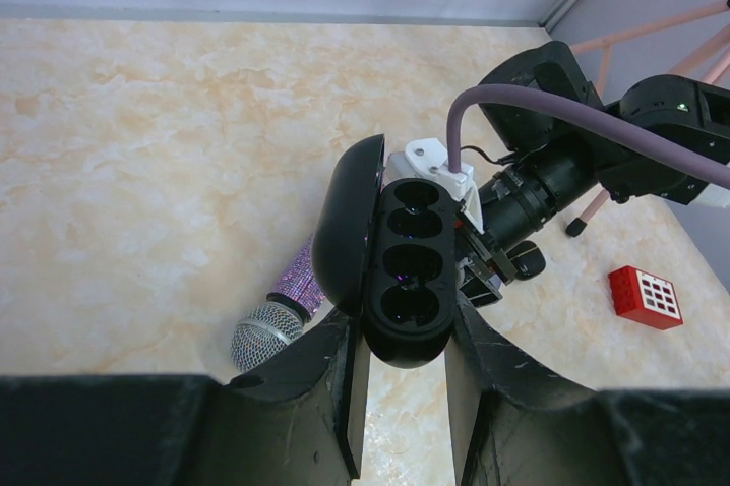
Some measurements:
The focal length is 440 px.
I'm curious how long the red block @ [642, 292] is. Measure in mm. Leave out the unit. 100
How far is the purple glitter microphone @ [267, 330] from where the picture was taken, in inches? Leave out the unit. 12.2
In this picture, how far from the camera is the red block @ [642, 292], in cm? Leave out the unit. 58.3
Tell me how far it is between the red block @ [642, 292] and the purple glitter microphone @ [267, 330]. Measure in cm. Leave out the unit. 49.5
